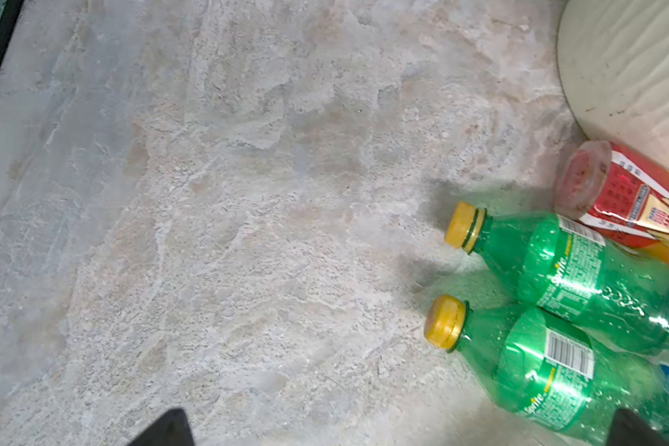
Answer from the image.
The lateral move that lines the hand up with the green bottle located at (x=564, y=270) is 10.5 centimeters to the right.
To be level with the green bottle located at (x=564, y=270), the gripper must still advance 15.3 centimeters.
